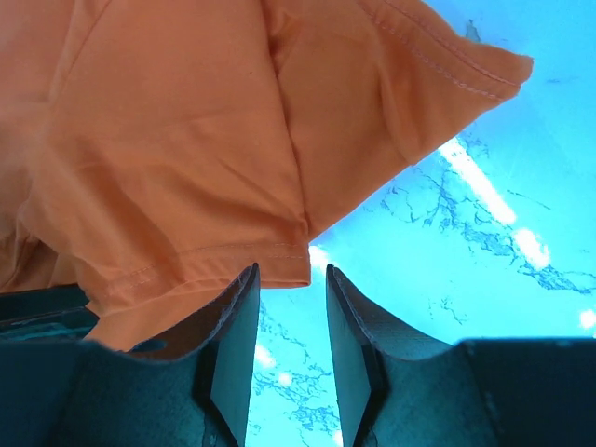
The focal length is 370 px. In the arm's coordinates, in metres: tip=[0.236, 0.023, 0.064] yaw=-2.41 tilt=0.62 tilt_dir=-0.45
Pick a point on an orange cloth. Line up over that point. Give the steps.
Orange cloth: pixel (184, 139)
Spot straight below the gripper: (316, 236)
Offset right in the image: about -0.067 m
Offset up in the image: about 0.052 m
Image right, in the arm's axes = (cos(yaw), sin(yaw)) = (cos(-2.41), sin(-2.41)) = (-0.744, -0.668)
Image up, in the arm's axes = (-sin(yaw), cos(yaw)) = (0.668, -0.744)
Move = offset right * image right + offset up * image up = -0.067 * (-0.744, -0.668) + 0.052 * (0.668, -0.744) = (0.085, 0.006) m
Goal = tip + move = (0.236, 0.023) + (0.085, 0.006) = (0.321, 0.029) m
Length of the move = sqrt(0.085^2 + 0.006^2) = 0.085 m
Lined up before moving (within 0.02 m)? 0.085 >= 0.02, so no
